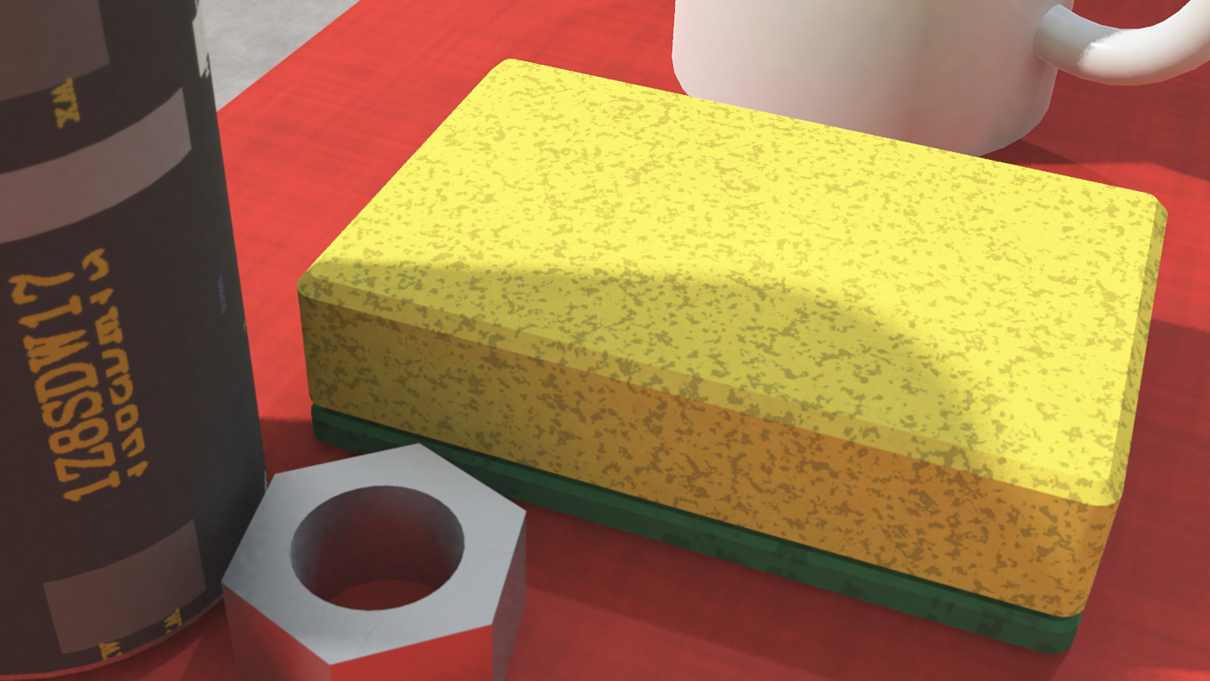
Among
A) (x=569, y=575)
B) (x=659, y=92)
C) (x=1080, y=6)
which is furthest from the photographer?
(x=1080, y=6)

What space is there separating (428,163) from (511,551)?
2.74 inches

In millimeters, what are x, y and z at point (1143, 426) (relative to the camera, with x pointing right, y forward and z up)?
(81, 232, -13)

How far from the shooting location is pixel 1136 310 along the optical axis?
0.21 meters

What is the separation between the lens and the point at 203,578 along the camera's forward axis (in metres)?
0.19

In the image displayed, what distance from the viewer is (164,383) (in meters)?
0.17

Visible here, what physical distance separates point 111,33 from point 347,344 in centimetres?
7.1

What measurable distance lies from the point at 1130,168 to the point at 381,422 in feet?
0.51

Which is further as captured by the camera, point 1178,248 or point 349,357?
point 1178,248

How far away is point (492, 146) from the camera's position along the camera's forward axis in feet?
0.77

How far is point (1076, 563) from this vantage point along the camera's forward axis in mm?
185

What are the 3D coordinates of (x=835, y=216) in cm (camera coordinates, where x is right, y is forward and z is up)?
(3.3, 22.2, 1.8)

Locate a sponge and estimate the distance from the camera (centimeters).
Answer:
[754, 341], 19.8 centimeters

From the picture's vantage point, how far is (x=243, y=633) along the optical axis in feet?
0.60

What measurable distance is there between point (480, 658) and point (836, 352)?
0.06 meters

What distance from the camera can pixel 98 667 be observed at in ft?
0.62

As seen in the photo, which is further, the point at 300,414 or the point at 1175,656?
the point at 300,414

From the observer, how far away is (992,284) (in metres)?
0.21
